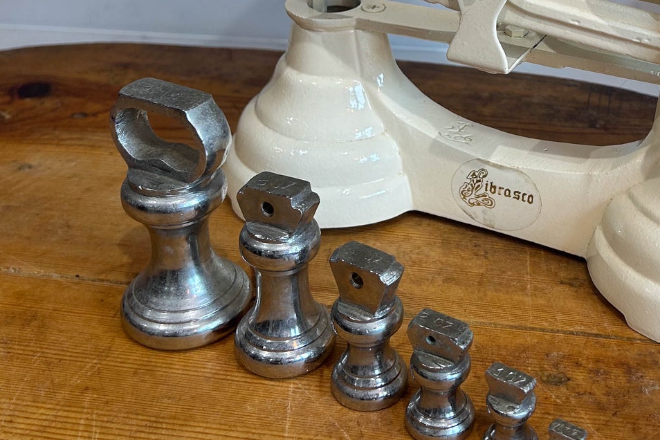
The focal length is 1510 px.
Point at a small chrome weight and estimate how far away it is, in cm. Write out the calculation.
Location: (176, 219)
Endpoints: (163, 81), (190, 346)
Apparent span = √((190 − 163)² + (346 − 81)²) = 266 px
Physical span ≈ 11.5 cm
Depth = focal length × physical span ÷ apparent span = 1510 × 11.5 ÷ 266 = 65.3 cm
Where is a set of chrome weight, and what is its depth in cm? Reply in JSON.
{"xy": [290, 301], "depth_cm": 64.4}
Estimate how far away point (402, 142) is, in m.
0.743
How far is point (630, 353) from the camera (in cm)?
65.8
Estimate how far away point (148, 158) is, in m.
0.656
